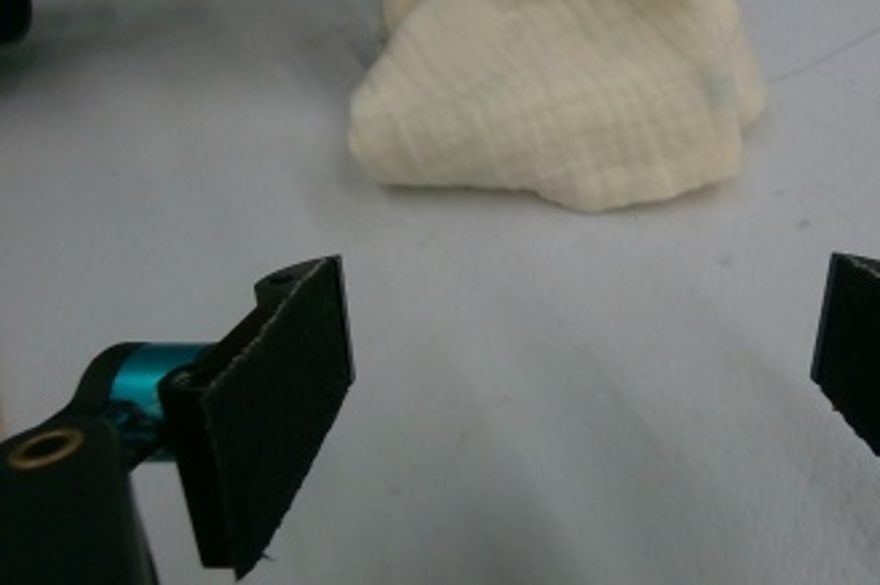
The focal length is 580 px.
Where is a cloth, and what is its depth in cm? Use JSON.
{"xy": [563, 84], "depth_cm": 18.9}
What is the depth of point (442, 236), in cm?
18.8
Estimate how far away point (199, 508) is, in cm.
6.4
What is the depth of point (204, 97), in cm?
24.2
